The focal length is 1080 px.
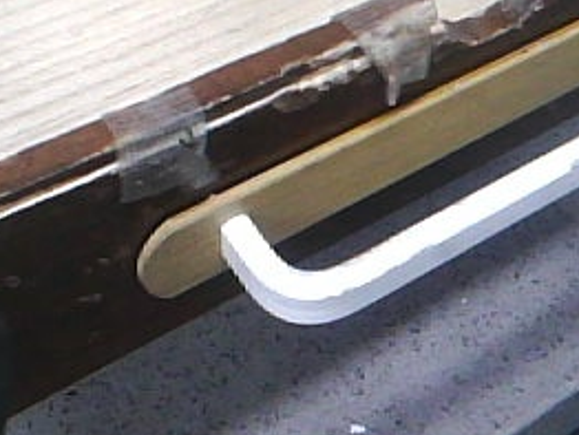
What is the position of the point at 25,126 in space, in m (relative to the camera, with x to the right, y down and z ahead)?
(-0.076, -0.026, 0.317)

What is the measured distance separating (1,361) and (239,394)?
0.29 meters

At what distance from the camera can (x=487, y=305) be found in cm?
41.3

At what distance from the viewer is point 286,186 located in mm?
255

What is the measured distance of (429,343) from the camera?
1.325ft

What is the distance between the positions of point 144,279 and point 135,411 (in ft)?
0.49

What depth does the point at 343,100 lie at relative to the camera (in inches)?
9.70

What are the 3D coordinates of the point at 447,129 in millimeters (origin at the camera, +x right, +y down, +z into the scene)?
(40, -22, 274)

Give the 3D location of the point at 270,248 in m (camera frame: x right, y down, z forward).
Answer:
(-0.004, 0.007, 0.257)

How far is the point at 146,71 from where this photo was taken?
32.6 cm

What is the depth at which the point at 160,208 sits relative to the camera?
24.1cm

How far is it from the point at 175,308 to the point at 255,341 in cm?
13.6

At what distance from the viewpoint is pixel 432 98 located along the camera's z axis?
0.26m

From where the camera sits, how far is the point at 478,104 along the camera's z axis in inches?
10.81

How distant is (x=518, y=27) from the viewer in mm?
268

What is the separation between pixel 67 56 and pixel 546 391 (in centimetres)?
20.2
